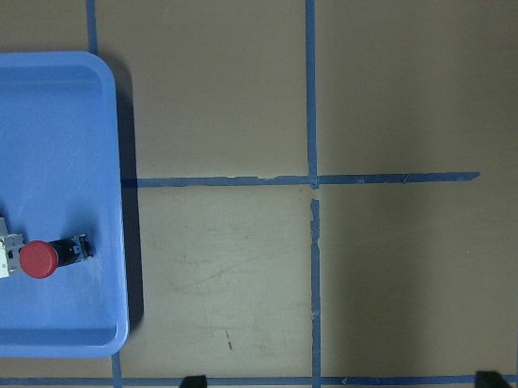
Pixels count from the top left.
Question: Estimate the button's real width, not how big it looks in the image. Measure in cm. Roughly is fine.
Answer: about 4cm

Question: What is the depth value of the button? Measure in cm. Roughly is fine.
Answer: about 43cm

